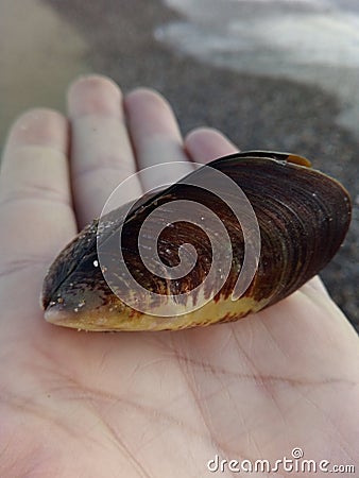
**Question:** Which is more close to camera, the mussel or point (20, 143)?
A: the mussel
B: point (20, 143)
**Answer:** A

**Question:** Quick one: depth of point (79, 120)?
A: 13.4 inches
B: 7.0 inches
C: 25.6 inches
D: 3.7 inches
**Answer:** A

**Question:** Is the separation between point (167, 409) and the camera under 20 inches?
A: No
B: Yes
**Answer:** B

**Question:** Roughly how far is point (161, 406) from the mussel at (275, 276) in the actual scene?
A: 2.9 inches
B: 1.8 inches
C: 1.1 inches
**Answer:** B

